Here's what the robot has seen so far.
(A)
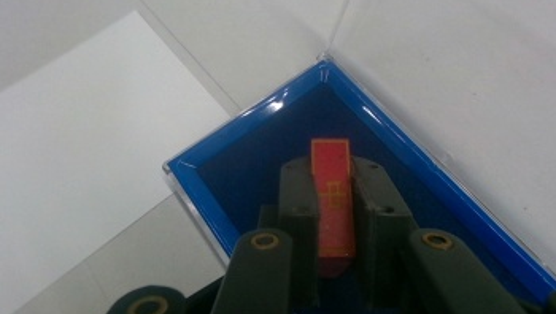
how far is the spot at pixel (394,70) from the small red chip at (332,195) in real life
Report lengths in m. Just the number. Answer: 0.100
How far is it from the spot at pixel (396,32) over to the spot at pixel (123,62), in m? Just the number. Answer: 0.143
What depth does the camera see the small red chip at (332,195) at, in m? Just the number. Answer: 0.093
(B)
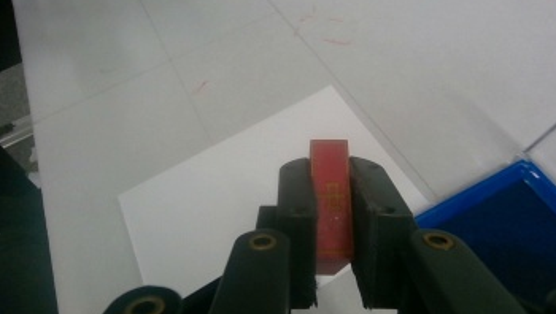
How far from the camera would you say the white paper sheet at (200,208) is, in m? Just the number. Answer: 0.196
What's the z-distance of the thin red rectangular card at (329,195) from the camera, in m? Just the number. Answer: 0.093
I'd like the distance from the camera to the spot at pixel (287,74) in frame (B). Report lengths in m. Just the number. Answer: 0.238
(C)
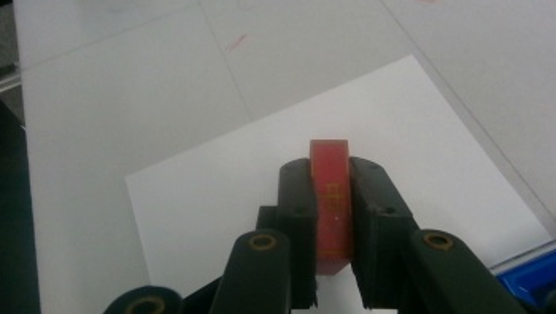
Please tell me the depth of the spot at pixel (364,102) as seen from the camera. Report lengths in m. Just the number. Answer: 0.161
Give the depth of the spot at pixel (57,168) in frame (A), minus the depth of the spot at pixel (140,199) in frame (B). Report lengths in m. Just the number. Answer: -0.043
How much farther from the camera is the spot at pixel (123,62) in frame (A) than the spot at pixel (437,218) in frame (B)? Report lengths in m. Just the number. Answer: 0.032
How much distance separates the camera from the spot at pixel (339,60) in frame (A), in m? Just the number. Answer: 0.173
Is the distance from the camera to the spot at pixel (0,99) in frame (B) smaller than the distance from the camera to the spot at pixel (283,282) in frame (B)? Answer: No.
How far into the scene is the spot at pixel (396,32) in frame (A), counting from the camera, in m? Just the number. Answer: 0.177
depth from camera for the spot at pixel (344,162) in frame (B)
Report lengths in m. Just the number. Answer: 0.099
